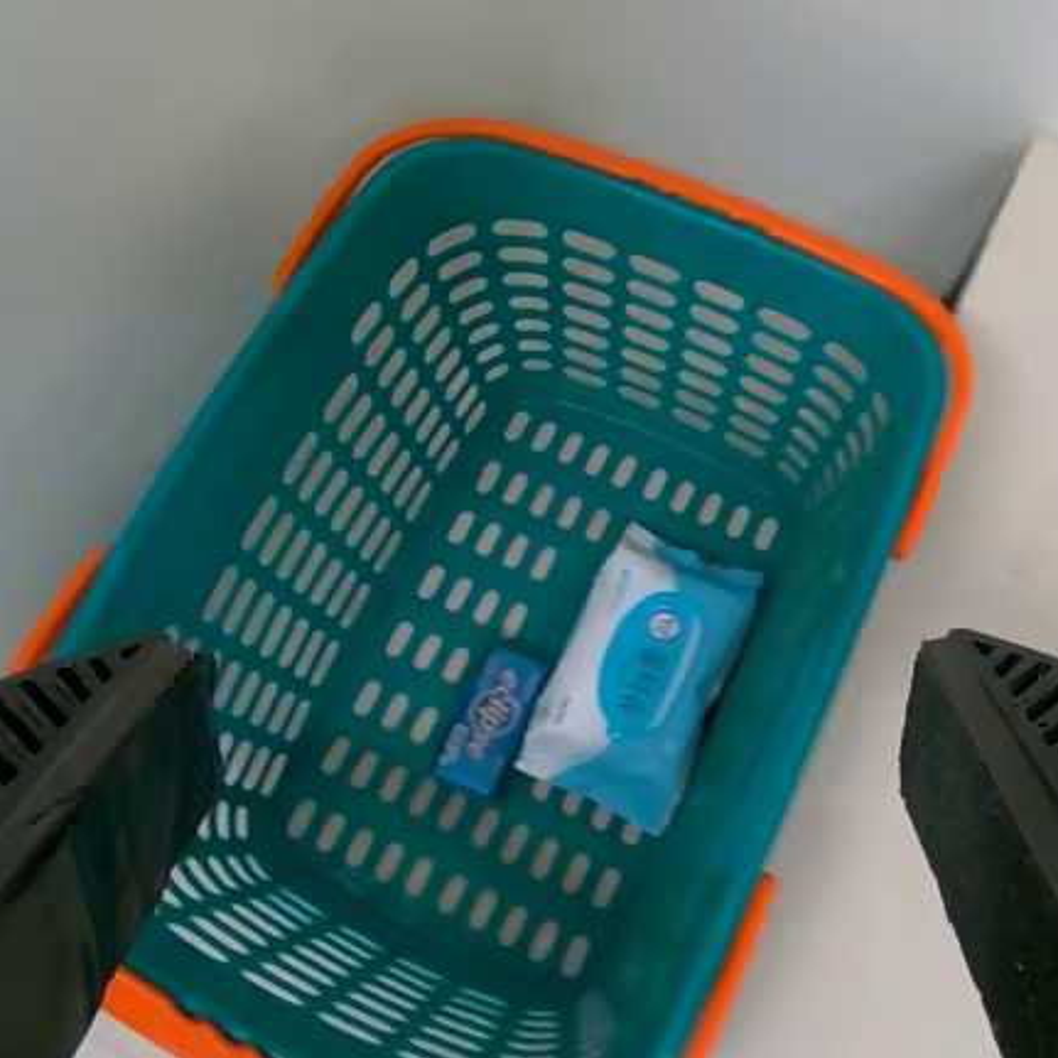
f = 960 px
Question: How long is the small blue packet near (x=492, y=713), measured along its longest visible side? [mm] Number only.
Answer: 73

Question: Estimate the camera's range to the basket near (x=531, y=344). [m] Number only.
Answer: 0.550

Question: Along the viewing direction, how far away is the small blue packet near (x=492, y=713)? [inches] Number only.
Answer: 20.1

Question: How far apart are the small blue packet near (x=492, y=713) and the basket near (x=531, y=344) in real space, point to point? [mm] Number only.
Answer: 210

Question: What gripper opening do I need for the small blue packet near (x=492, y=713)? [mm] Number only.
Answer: 36

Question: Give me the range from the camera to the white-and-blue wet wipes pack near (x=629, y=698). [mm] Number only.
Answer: 486

